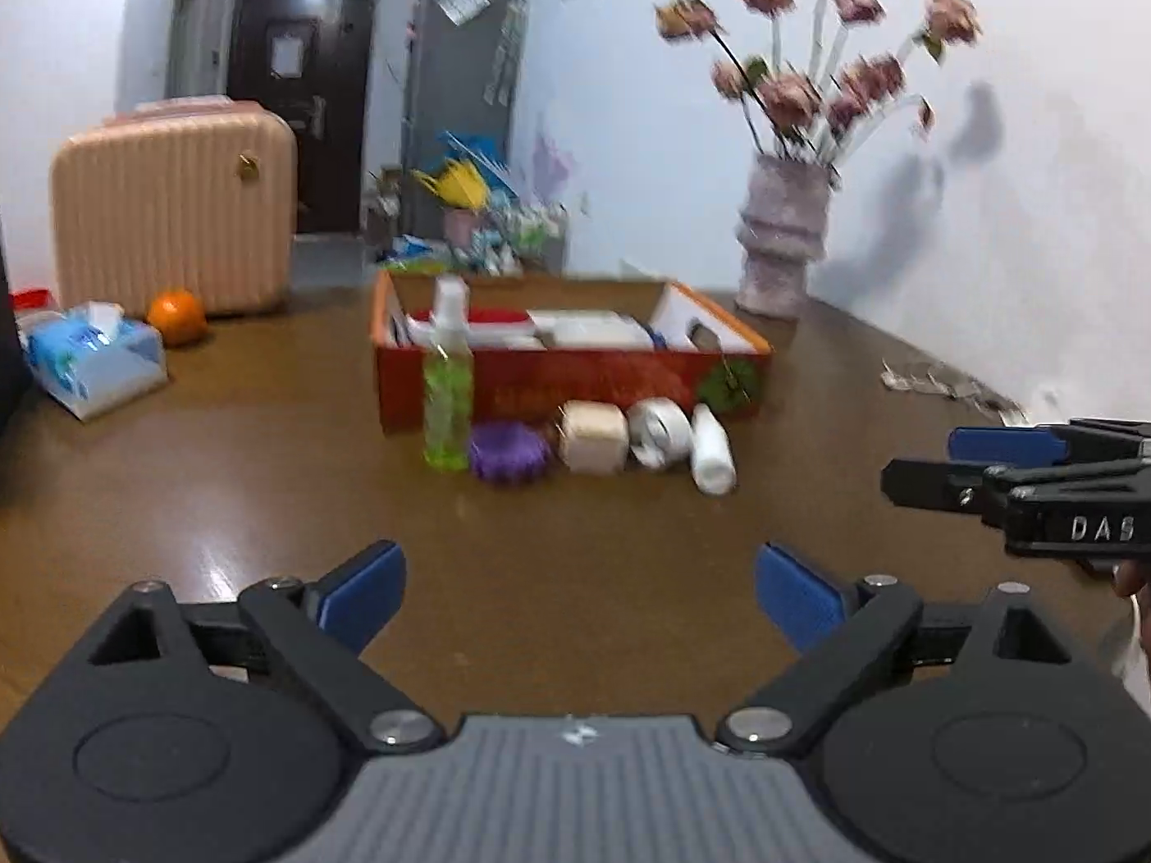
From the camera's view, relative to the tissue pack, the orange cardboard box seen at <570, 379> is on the right.
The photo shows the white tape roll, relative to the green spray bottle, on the right.
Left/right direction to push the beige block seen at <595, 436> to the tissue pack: left.
